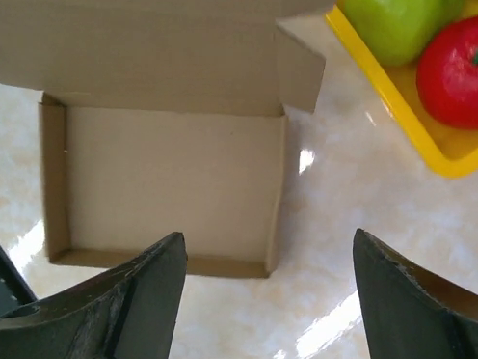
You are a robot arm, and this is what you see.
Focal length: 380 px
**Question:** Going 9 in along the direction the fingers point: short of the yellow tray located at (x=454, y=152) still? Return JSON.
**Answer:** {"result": false}

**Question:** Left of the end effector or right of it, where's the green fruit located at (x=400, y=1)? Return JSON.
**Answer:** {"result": "right"}

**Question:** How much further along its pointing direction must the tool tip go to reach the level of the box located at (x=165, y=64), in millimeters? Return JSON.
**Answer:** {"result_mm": 120}

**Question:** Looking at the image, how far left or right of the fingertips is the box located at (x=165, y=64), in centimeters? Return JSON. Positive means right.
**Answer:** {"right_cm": -6.3}

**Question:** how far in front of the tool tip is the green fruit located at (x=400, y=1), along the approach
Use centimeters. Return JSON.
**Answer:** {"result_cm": 17.4}

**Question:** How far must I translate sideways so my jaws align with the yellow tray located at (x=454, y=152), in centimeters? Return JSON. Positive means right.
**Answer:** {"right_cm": 13.0}

